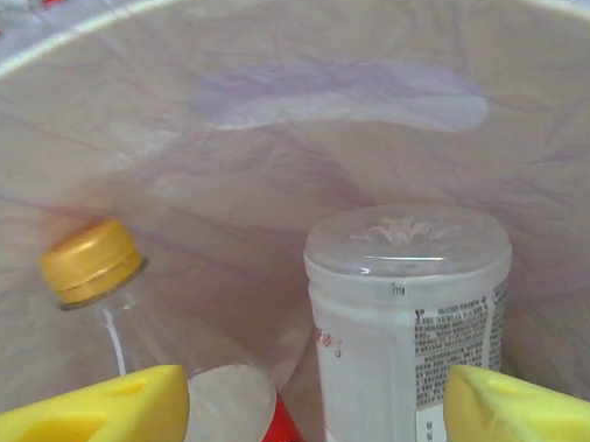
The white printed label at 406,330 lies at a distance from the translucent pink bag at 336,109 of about 73 mm.
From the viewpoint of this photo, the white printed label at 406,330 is 135 mm away.
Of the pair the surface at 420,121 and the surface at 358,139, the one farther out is the surface at 358,139.
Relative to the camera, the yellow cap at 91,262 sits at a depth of 157 mm.
